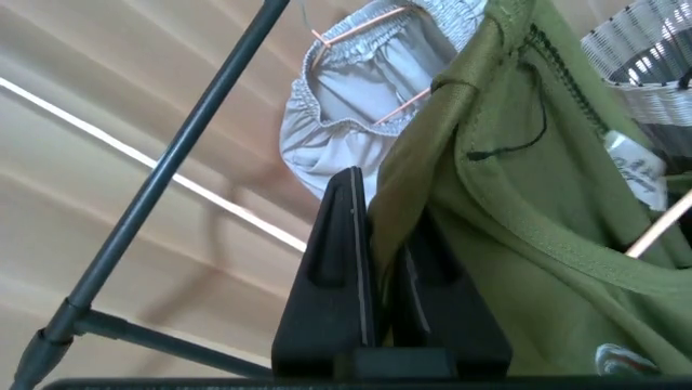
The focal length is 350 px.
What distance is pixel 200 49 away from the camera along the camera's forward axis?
56.7cm

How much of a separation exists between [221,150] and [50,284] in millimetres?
319

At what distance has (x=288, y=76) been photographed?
64.8cm

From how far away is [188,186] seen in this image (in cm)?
58.6

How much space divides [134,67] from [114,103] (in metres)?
0.072

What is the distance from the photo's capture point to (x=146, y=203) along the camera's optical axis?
41.5 centimetres

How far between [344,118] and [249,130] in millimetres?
193

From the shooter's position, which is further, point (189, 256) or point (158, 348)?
point (189, 256)

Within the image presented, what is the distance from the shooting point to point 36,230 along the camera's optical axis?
0.525m

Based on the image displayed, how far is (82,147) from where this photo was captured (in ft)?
1.669

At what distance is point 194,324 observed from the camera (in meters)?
0.634

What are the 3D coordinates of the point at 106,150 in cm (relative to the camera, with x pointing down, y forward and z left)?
(-6.6, 52.0, 34.1)

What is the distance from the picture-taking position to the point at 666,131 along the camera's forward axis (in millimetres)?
819

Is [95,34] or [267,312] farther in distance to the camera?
[267,312]

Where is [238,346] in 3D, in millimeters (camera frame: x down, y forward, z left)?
(288, 679, 194)

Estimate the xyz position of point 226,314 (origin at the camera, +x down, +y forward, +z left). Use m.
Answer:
(0.230, 0.684, 0.218)

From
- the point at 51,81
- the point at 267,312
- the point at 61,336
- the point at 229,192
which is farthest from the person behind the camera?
the point at 267,312

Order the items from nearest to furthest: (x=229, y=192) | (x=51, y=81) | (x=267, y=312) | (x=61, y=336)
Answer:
(x=61, y=336) < (x=51, y=81) < (x=229, y=192) < (x=267, y=312)

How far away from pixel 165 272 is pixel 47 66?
0.355m

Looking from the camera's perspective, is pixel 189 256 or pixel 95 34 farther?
pixel 189 256

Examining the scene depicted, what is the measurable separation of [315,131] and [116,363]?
51.9 centimetres

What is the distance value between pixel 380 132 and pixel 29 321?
0.602 meters

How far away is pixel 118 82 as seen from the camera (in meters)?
0.548
